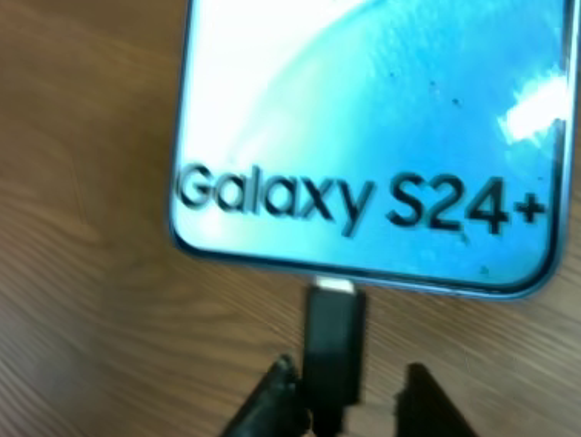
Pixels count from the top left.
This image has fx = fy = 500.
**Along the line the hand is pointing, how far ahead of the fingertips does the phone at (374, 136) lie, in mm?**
13 millimetres

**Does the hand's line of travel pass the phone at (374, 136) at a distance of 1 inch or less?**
No

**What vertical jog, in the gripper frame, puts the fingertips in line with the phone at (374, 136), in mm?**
Up 46 millimetres

